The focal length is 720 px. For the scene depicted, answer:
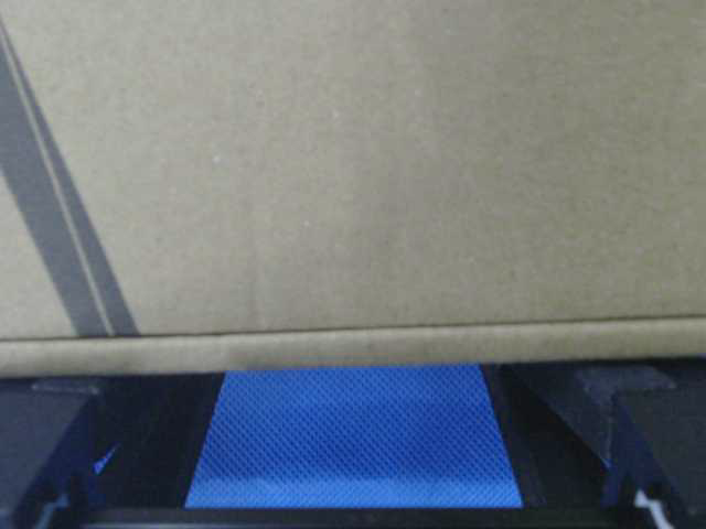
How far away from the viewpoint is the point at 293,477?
181 mm

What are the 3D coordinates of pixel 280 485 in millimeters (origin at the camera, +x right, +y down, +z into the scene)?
(-17, 53, 182)

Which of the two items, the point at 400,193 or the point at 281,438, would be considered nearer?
the point at 400,193

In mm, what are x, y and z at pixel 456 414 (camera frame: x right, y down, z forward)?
(27, 35, 180)

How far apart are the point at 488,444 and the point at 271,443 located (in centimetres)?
5.4

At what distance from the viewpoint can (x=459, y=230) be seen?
0.086 m

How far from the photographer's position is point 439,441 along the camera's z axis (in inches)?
7.10

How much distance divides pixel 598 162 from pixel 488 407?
0.354 ft

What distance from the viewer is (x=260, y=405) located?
178mm

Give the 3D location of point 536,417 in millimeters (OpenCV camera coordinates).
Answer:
(34, 26, 130)

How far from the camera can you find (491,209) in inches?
3.35

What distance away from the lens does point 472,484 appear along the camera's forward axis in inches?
7.21

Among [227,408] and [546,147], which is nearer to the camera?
[546,147]

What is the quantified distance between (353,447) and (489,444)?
1.35 inches

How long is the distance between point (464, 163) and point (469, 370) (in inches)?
4.10

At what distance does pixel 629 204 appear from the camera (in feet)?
0.278

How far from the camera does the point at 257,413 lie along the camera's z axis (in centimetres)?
17.8

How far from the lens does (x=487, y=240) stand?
8.7 centimetres

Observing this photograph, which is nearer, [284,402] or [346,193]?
[346,193]
